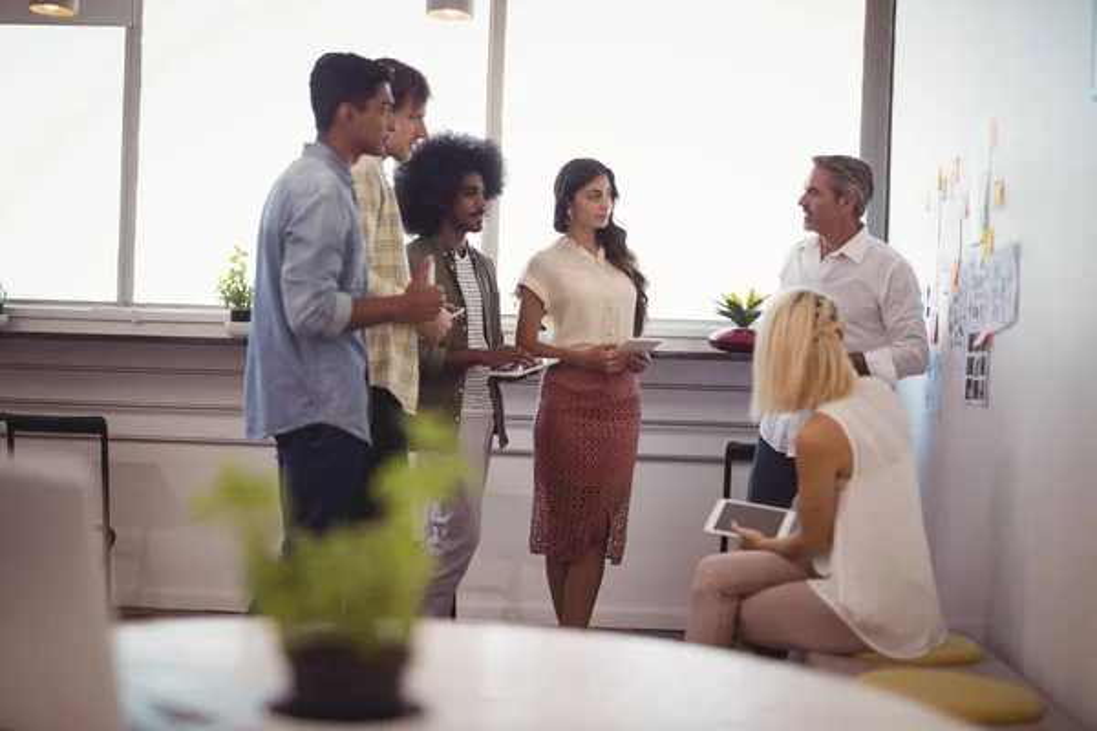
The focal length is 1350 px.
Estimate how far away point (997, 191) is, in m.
3.223
